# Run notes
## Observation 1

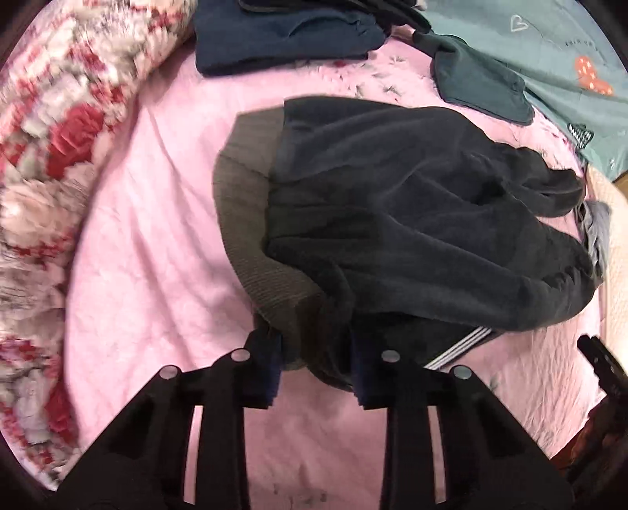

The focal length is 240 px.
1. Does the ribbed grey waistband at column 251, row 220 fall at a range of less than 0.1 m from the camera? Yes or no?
no
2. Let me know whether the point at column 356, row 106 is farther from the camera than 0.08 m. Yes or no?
yes
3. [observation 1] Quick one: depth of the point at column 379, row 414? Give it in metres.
0.151
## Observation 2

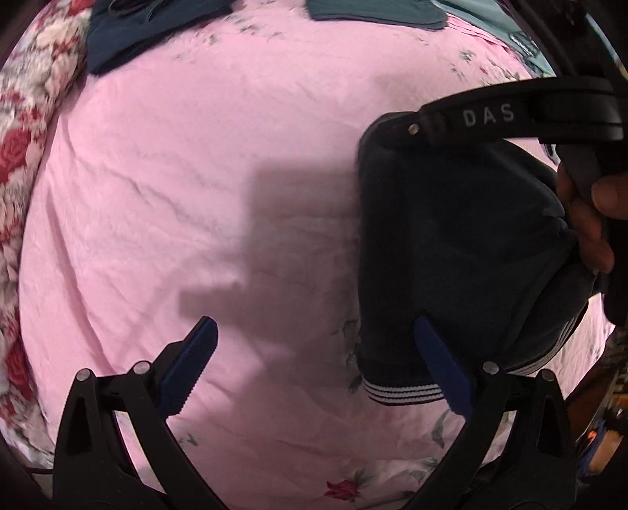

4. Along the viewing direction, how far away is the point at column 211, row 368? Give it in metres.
0.139
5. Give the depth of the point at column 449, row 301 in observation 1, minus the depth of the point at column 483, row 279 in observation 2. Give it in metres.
0.032
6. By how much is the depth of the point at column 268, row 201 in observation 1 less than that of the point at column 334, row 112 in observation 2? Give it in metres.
0.031
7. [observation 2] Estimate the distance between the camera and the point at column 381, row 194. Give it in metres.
0.132
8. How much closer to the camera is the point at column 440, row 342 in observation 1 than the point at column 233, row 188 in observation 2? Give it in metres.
0.032
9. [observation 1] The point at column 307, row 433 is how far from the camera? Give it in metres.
0.140
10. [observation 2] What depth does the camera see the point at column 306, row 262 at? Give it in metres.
0.163
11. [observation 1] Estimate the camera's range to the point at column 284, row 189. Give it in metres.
0.162
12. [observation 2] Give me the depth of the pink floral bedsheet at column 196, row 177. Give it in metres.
0.164
